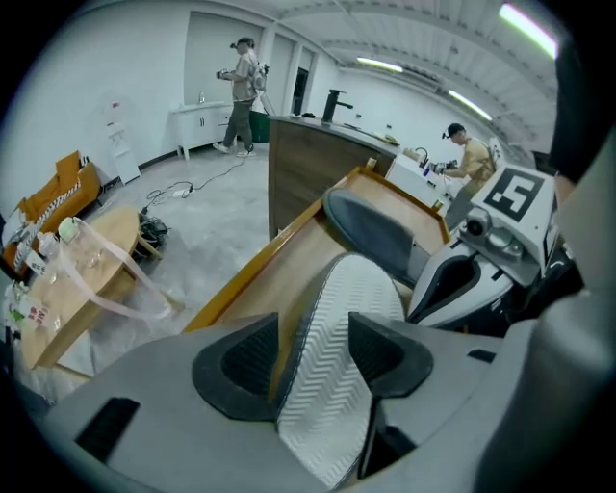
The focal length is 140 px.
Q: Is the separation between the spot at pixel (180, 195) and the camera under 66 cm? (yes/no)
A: no
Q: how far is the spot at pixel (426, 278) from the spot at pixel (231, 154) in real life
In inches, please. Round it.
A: About 104 in, straight-line.
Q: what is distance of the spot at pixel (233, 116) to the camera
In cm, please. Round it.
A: It's 152 cm away.
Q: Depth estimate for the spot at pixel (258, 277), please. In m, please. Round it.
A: I'd estimate 0.14 m.
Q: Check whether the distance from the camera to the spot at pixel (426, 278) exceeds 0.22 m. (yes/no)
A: no
